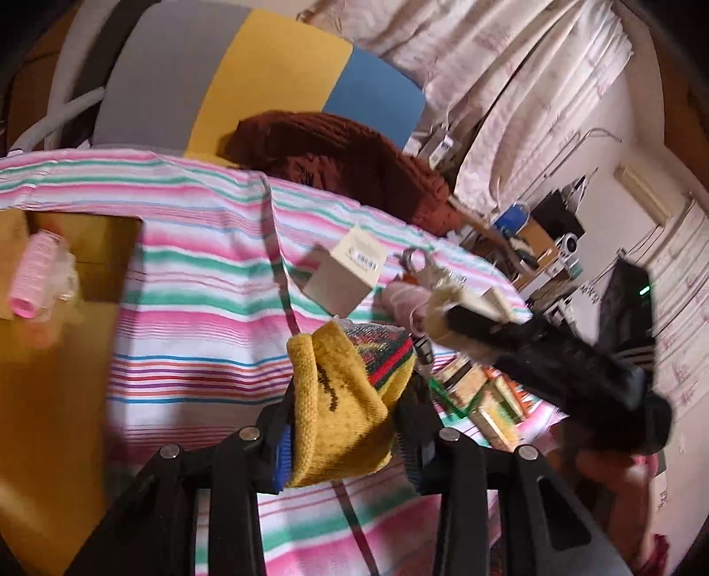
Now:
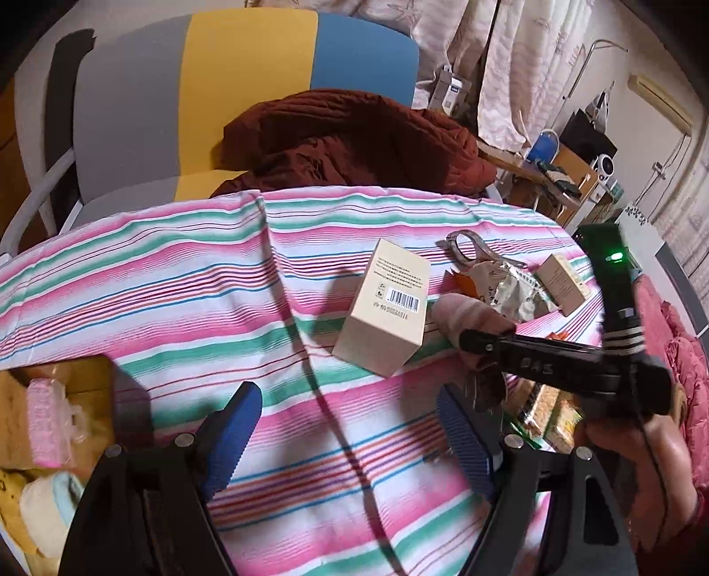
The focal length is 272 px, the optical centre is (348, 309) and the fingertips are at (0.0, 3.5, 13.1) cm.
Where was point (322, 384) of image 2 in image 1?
[293, 304]
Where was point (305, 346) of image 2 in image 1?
[286, 276]
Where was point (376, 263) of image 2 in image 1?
[350, 236]
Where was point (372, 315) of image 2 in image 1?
[344, 259]
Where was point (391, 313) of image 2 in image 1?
[356, 265]
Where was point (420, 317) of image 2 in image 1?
[376, 274]
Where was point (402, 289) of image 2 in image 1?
[365, 255]
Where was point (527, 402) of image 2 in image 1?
[453, 376]
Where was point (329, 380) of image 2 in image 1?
[298, 305]
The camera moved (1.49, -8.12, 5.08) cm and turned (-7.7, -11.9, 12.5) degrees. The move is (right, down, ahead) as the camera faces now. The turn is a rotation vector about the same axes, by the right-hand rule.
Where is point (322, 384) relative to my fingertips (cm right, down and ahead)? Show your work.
In image 1: (293, 304)
Lens distortion: small
With the camera's turn undone = (293, 304) rotated by (7.7, 11.9, -12.5) degrees = (346, 274)
Shift in y = 274 - 384 = -110 px
Pixels from centre = 274 - 309 = -35 px
Depth = (focal length * move down - pixels from centre * move ahead) / shift = (272 * (-8.12) - (-35) * 5.08) / (-110) = (-2208.64 - (-177.8)) / (-110) = -2030.84 / (-110) = 18.5 cm
Right of the camera = (x - centre x) * depth / focal length = (322 - 348) * 18.5 / 272 = -1.8 cm
Down from the camera = (y - centre y) * depth / focal length = (384 - 309) * 18.5 / 272 = 5.1 cm
Offset = (right, down, depth) - fingertips = (-1.8, 5.1, 18.5) - (0.0, 3.5, 13.1) = (-1.8, 1.6, 5.4) cm
Would closing now pinch that exact spot? no
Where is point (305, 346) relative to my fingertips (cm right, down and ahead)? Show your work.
In image 1: (286, 276)
Lens distortion: small
With the camera's turn undone = (286, 276) rotated by (7.7, 11.9, -12.5) degrees = (333, 248)
Shift in y = 248 - 346 = -98 px
Pixels from centre = 248 - 309 = -61 px
Depth = (focal length * move down - pixels from centre * move ahead) / shift = (272 * (-8.12) - (-61) * 5.08) / (-98) = (-2208.64 - (-309.88)) / (-98) = -1898.76 / (-98) = 19.4 cm
Right of the camera = (x - centre x) * depth / focal length = (305 - 348) * 19.4 / 272 = -3.1 cm
Down from the camera = (y - centre y) * depth / focal length = (346 - 309) * 19.4 / 272 = 2.6 cm
Offset = (right, down, depth) - fingertips = (-3.1, 2.6, 19.4) - (0.0, 3.5, 13.1) = (-3.1, -0.9, 6.3) cm
Would closing now pinch that exact spot? no
